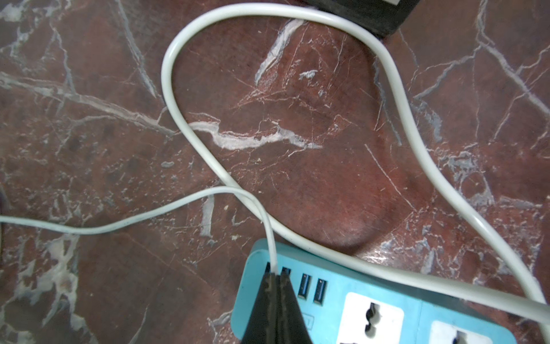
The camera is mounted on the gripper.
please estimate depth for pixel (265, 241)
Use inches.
5.4in
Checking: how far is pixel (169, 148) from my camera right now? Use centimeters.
15.5cm
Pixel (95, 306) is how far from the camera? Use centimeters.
14.2cm
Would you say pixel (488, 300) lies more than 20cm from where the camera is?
nope
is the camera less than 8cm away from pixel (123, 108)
nope
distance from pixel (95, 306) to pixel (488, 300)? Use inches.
9.5in
